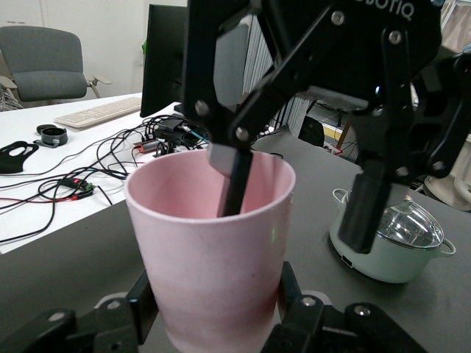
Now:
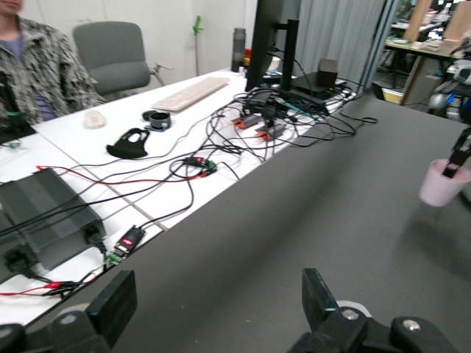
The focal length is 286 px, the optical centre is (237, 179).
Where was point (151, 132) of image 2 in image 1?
[40, 147]
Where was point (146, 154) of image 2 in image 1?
[21, 170]
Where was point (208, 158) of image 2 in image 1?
[88, 180]
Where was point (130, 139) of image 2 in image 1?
[11, 152]
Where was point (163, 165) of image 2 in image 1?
[35, 183]
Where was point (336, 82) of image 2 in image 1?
hidden
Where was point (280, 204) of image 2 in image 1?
hidden
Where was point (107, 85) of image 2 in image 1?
[34, 91]
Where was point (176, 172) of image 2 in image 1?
[44, 192]
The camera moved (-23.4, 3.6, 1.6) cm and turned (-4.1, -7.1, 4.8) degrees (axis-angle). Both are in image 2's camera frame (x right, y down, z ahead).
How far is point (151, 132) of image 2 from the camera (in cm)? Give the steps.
Same point in image 1: (40, 147)
Lens distortion: small
Corrected for the turn = (40, 147) rotated by (4.1, 7.1, -4.8) degrees = (84, 143)
Parallax in x = 84 − 151 = -67 px
Pixels from centre = 84 − 237 = -153 px
Depth = (focal length × move right − pixels from centre × move ahead) ÷ parallax = (286 × (-23.4) − (-153) × 1.6) ÷ (-67) = (-6692.4 − (-244.8)) ÷ (-67) = -6447.6 ÷ (-67) = 96.2 cm
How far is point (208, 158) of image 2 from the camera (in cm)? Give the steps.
Same point in image 1: (88, 180)
Lens distortion: small
Corrected for the turn = (88, 180) rotated by (4.1, 7.1, -4.8) degrees = (130, 170)
Parallax in x = 130 − 208 = -78 px
Pixels from centre = 130 − 237 = -107 px
Depth = (focal length × move right − pixels from centre × move ahead) ÷ parallax = (286 × (-23.4) − (-107) × 1.6) ÷ (-78) = (-6692.4 − (-171.2)) ÷ (-78) = -6521.2 ÷ (-78) = 83.6 cm
